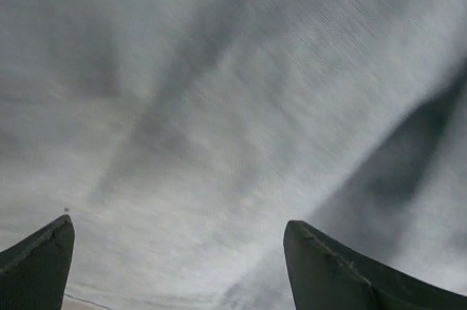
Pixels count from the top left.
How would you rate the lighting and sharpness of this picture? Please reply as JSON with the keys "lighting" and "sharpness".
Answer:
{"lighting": "dim and muted", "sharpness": "soft, slightly blurry"}
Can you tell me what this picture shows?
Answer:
A close-up of wrinkled grey fabric filling most of the view, with two dark gripper fingers reaching in from the bottom corners.
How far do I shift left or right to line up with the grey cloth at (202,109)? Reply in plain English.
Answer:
The arm's lateral step to align the jaws with the grey cloth at (202,109) is 8 mm to the right.
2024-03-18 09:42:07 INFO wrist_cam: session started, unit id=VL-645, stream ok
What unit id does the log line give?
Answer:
VL-645
